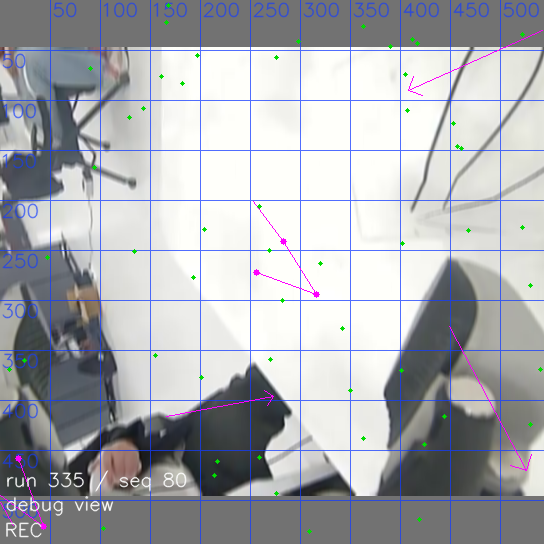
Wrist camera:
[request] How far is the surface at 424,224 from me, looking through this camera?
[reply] ~23.1 centimeters
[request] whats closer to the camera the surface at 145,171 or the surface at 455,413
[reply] The surface at 455,413
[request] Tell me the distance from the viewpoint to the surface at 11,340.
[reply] ~8.8 centimeters
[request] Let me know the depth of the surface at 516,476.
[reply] ~7.9 centimeters
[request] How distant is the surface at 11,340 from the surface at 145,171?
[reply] ~241.4 centimeters
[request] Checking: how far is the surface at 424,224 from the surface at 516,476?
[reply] ~17.0 centimeters
